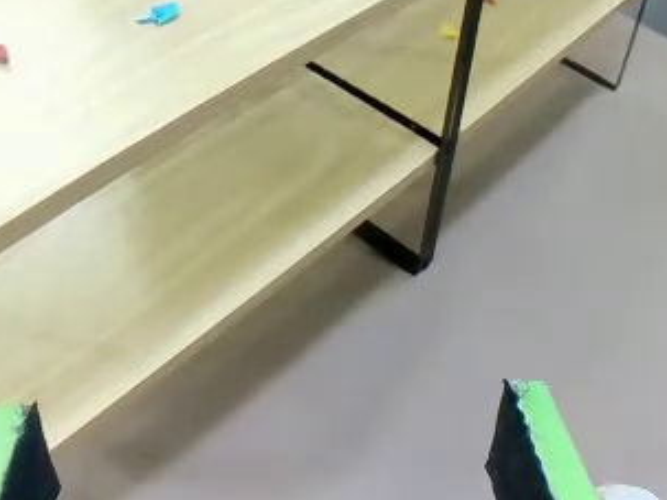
Need to know if the wide grey-brown table at pixel [626, 291] is further from the camera than pixel [192, 95].
1) Yes
2) No
1
In the actual world, the wide grey-brown table at pixel [626, 291] is how far from pixel [397, 327]?
1) 99.3 cm
2) 48.4 cm
3) 203.9 cm
4) 23.6 cm
4
Is it pixel [58, 197] or pixel [20, 60] that's farther from the camera?
1) pixel [20, 60]
2) pixel [58, 197]
1
I'd like the distance from the camera to pixel [646, 146].
1) 45.8 cm
2) 172.7 cm
3) 88.9 cm
3
how much farther is pixel [397, 327] compared to pixel [177, 223]
1) 27.0 cm
2) 7.9 cm
3) 14.6 cm
4) 4.3 cm
3
So how far away from us is pixel [67, 64] in this picture?
1) 17.9 cm
2) 39.0 cm
3) 84.7 cm
2
Report the point-to-point distance between pixel [192, 95] and pixel [58, 197].
1) 8.5 cm
2) 2.3 cm
3) 4.4 cm
1
